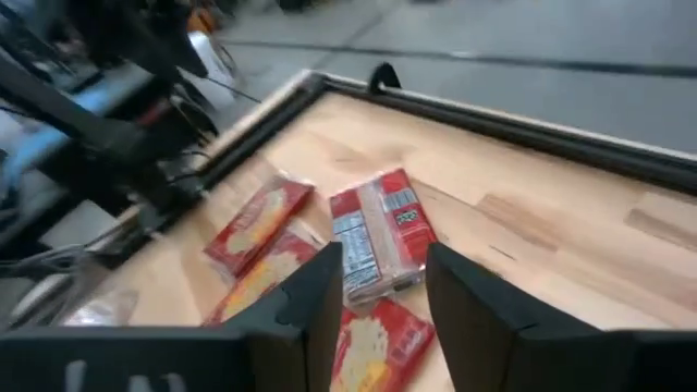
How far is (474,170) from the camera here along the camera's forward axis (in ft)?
1.346

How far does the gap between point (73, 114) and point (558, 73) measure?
86.19 inches

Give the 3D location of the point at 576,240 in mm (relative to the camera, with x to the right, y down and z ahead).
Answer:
(198, 37, 305)

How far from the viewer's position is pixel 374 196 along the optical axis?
42.6cm

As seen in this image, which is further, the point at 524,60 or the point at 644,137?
the point at 524,60

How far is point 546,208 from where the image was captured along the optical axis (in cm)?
33.7

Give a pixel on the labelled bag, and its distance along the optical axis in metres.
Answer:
[375, 235], 0.379 metres

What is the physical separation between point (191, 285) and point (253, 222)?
12.1 cm

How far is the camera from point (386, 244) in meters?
0.366

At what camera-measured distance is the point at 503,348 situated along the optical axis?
2.41 inches

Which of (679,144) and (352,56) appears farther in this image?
(352,56)

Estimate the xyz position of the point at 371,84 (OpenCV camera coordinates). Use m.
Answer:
(0.038, -0.193, 0.598)

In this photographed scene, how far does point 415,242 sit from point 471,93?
203.4cm

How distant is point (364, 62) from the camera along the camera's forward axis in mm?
2892

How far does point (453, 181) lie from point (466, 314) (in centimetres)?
35.3

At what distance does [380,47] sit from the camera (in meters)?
3.176

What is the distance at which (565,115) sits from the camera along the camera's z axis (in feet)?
5.549

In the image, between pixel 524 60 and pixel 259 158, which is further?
pixel 524 60
